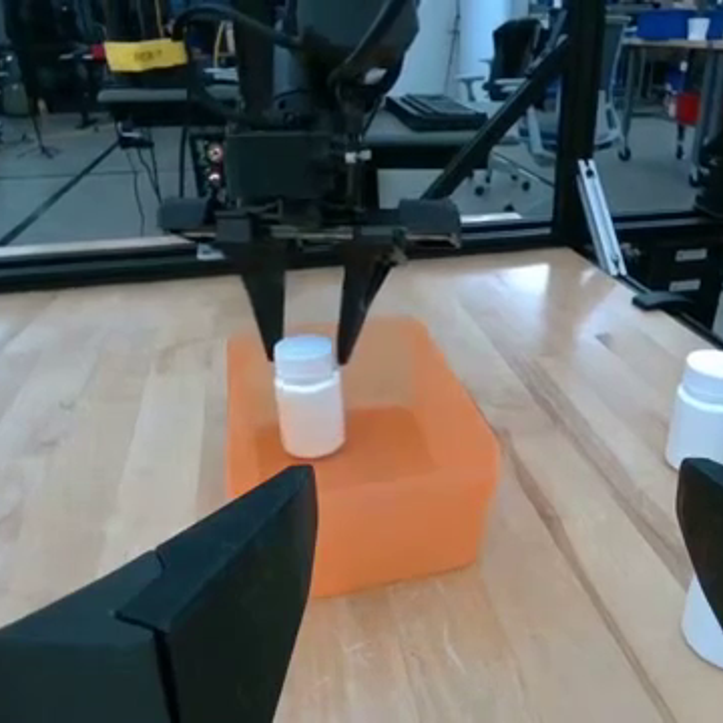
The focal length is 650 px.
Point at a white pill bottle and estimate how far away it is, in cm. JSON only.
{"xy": [310, 396], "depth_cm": 38.4}
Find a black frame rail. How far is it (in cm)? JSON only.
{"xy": [671, 262], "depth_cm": 84.3}
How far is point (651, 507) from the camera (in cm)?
37.3
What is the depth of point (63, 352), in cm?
53.9
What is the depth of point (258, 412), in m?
0.426
